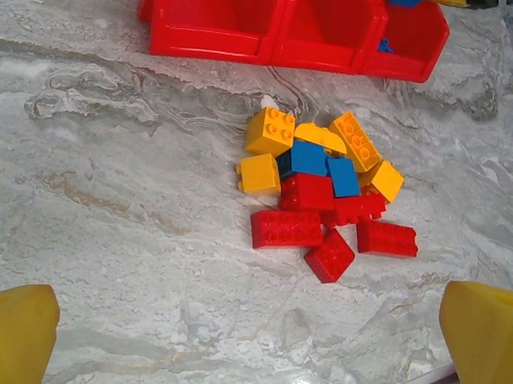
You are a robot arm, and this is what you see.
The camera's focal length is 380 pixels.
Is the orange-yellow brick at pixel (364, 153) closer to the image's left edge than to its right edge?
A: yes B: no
B
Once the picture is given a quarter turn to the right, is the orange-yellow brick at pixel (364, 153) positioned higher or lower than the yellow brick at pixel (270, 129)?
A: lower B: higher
A
